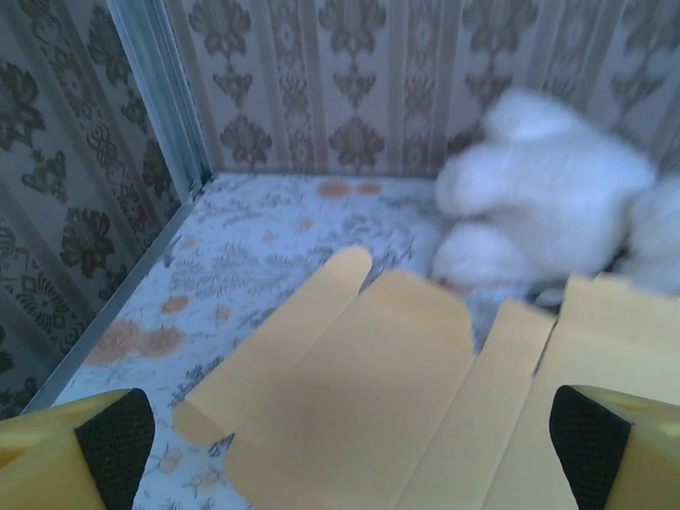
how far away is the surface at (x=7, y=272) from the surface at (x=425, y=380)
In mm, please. around 326 mm
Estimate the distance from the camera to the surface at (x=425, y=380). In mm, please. around 282 mm
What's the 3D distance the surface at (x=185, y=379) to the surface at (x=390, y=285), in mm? around 165 mm
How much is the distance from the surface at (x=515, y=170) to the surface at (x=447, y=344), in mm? around 130 mm
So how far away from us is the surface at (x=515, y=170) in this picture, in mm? around 279 mm
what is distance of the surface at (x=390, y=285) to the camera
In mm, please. around 316 mm
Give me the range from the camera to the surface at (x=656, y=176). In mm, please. around 278 mm
